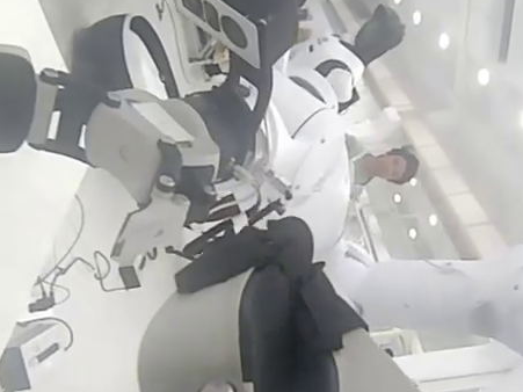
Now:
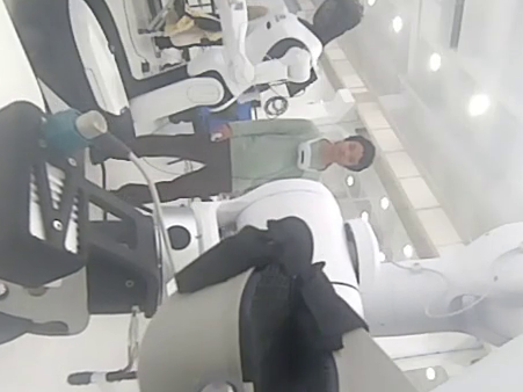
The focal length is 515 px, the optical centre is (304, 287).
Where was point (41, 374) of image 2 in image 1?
[94, 388]
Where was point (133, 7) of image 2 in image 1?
[184, 38]
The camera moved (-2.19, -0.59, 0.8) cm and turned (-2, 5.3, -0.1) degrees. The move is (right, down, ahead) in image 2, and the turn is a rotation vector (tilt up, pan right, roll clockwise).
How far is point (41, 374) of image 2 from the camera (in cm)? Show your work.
Same point in image 1: (94, 388)
Lens distortion: small
Corrected for the turn = (94, 388) rotated by (2, -5.3, 0.1) degrees = (37, 373)
Parallax in x = 37 - 41 = -4 px, too small to triangulate
Estimated depth ~ 192.0 cm
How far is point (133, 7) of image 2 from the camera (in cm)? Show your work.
Same point in image 1: (184, 38)
Lens distortion: small
Corrected for the turn = (184, 38) rotated by (2, -5.3, 0.1) degrees = (130, 8)
Parallax in x = 130 - 133 = -3 px, too small to triangulate
Estimated depth ~ 381.6 cm
